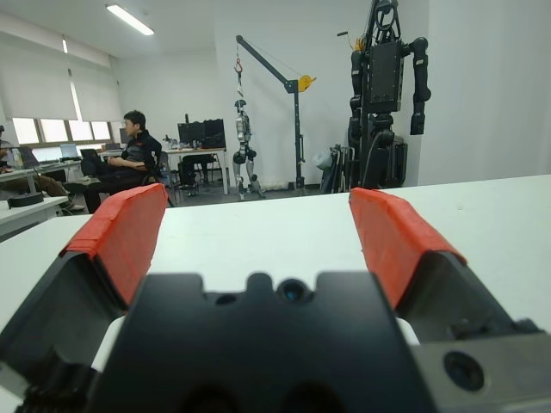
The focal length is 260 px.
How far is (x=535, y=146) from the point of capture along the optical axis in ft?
6.725

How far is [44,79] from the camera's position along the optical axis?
12.083 ft

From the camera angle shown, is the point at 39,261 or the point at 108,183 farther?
the point at 108,183

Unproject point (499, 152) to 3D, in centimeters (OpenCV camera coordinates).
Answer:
(203.4, -54.1, 214.8)

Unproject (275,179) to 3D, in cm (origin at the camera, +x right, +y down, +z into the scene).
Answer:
(22.4, -49.3, 342.1)

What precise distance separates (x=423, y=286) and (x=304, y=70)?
3.509m

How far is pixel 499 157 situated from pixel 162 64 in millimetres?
5058

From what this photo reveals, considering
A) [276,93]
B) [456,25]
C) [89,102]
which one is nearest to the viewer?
[456,25]

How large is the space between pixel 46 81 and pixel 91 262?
5149 mm

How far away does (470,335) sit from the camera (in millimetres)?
61

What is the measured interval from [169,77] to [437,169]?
4526 millimetres

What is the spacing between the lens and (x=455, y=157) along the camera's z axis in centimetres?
224.1

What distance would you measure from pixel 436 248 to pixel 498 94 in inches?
113.01

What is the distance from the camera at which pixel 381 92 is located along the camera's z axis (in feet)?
4.993

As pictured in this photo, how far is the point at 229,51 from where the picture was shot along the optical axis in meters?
3.078

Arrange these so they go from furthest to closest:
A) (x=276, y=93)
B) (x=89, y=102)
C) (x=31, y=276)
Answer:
(x=89, y=102)
(x=276, y=93)
(x=31, y=276)

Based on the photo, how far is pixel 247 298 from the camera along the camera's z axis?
0.183ft

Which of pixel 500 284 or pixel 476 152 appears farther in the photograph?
pixel 476 152

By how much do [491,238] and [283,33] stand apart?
3376 millimetres

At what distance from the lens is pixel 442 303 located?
7.3 cm

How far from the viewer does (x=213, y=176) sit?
447.2 cm

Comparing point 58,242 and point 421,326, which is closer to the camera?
point 421,326

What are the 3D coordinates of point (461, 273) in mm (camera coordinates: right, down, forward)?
(53, 15, 68)
